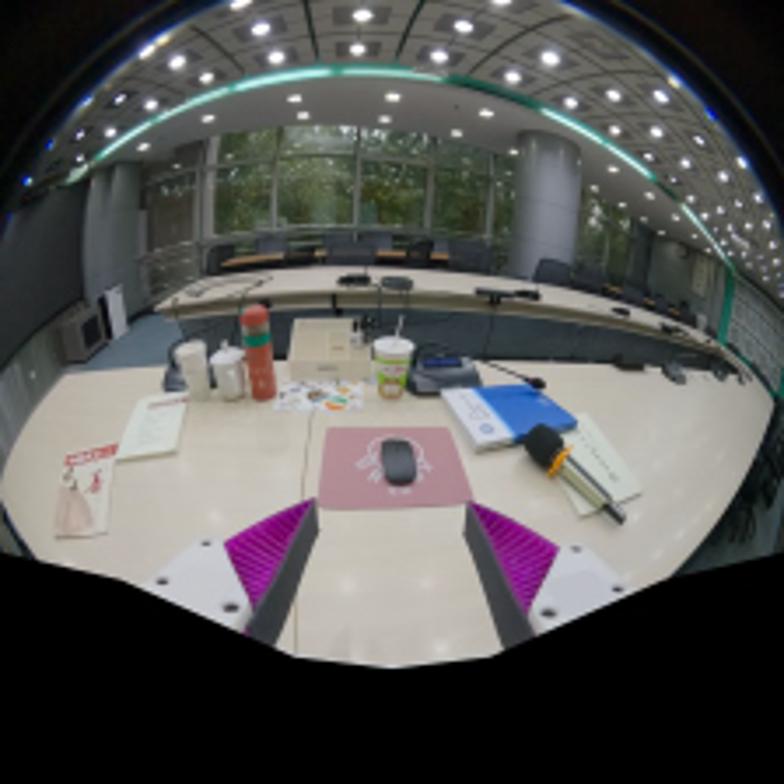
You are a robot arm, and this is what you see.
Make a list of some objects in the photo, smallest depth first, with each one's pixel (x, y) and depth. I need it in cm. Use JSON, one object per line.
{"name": "black conference microphone", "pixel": [544, 442], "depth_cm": 52.5}
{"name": "pink mouse pad", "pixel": [351, 470], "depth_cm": 53.0}
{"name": "black computer mouse", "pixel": [397, 456], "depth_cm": 54.2}
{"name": "white notepad", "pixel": [155, 425], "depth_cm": 55.1}
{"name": "white notepad", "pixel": [593, 449], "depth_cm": 58.0}
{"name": "red bottle", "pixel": [257, 341], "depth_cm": 62.5}
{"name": "green and white cup", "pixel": [390, 355], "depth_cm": 66.0}
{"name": "sticker sheet", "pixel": [330, 397], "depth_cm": 73.2}
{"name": "beige box", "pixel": [320, 348], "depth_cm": 81.2}

